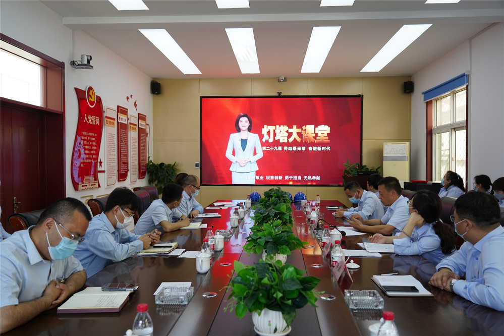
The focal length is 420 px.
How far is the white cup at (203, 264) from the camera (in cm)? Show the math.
Endpoints: (203, 251), (203, 273)
Actual size ≈ 12.4 cm
Size in pixels = 273 - 251 = 22 px
Depth = focal length * actual size / size in pixels = 420 * 12.4 / 22 = 236.7 cm
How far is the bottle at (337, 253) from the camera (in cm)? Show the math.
Endpoints: (335, 240), (335, 266)
Actual size ≈ 14.5 cm
Size in pixels = 266 - 240 = 26 px
Depth = focal length * actual size / size in pixels = 420 * 14.5 / 26 = 234.2 cm
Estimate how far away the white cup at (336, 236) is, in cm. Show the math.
Endpoints: (335, 228), (335, 243)
Actual size ≈ 11.3 cm
Size in pixels = 243 - 228 = 15 px
Depth = focal length * actual size / size in pixels = 420 * 11.3 / 15 = 316.4 cm
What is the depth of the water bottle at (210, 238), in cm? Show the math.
Endpoints: (210, 229), (210, 249)
Actual size ≈ 13.7 cm
Size in pixels = 249 - 229 = 20 px
Depth = focal length * actual size / size in pixels = 420 * 13.7 / 20 = 287.7 cm
